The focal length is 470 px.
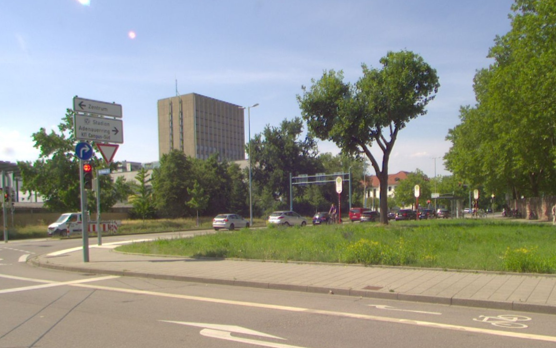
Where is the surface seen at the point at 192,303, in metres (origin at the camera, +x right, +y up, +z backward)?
(-1.56, -2.28, -8.54)

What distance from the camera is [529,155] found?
124 feet

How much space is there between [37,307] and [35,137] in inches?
2149

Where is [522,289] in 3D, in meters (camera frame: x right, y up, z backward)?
(4.63, -2.09, -8.60)

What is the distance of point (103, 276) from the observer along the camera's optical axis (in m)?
12.8

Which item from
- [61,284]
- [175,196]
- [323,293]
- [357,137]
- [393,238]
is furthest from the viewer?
[175,196]

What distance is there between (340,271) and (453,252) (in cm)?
410

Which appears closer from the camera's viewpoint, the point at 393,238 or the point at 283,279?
the point at 283,279

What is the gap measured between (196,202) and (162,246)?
43.4 meters

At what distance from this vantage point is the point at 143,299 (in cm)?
910

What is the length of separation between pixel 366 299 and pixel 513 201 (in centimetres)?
6001

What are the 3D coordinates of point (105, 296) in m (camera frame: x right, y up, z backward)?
(-3.48, -2.38, -9.60)

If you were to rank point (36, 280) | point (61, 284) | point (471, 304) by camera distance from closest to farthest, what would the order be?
1. point (471, 304)
2. point (61, 284)
3. point (36, 280)

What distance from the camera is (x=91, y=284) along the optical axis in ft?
37.5

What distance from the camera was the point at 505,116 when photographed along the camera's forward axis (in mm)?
41286

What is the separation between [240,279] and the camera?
11.1m

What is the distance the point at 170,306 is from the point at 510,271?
739 cm

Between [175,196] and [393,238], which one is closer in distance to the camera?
[393,238]

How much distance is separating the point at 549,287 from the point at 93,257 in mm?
14641

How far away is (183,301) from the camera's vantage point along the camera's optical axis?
28.9 ft

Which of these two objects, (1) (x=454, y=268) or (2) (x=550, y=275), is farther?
(1) (x=454, y=268)

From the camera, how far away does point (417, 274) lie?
35.1 ft

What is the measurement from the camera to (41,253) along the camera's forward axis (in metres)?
20.3
